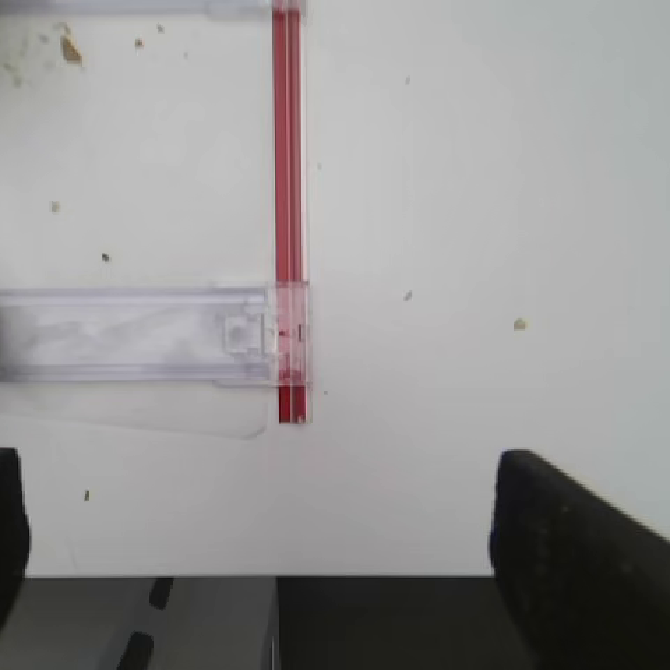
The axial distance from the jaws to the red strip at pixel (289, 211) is 15.3 centimetres.
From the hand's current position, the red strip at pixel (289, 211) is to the right.
